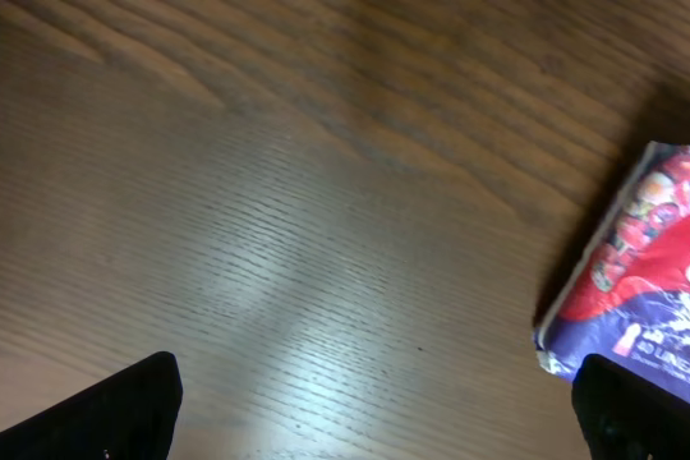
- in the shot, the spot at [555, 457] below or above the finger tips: below
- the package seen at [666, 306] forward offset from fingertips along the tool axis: 7.4 centimeters
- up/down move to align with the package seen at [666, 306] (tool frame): down by 3.5 centimeters
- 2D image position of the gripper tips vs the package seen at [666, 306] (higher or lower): lower
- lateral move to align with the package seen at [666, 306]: right by 12.7 centimeters
